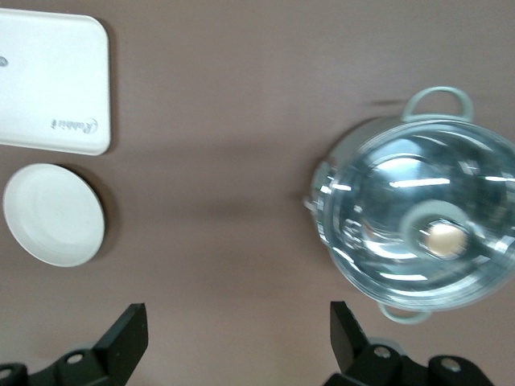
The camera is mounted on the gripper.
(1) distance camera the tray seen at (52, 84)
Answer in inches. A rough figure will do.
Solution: 21
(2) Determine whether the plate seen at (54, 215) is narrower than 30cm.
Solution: Yes.
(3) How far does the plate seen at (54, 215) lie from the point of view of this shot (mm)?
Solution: 592
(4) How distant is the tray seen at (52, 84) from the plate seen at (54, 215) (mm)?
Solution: 241
